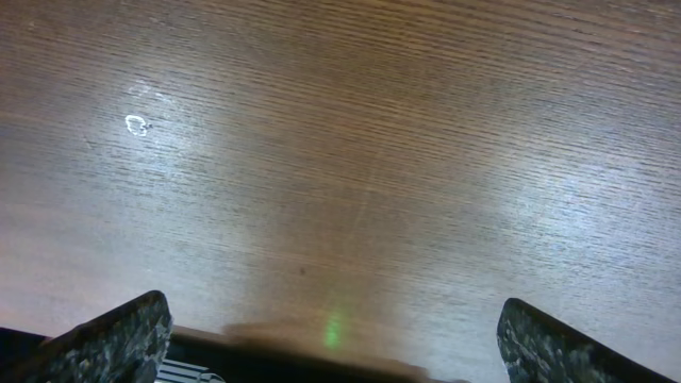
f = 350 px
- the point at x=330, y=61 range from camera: 143 millimetres
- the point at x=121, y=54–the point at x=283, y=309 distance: 194 millimetres
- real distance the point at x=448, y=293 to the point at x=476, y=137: 115 millimetres
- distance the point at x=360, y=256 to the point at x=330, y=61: 119 millimetres
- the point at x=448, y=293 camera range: 225 millimetres
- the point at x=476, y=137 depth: 154 millimetres
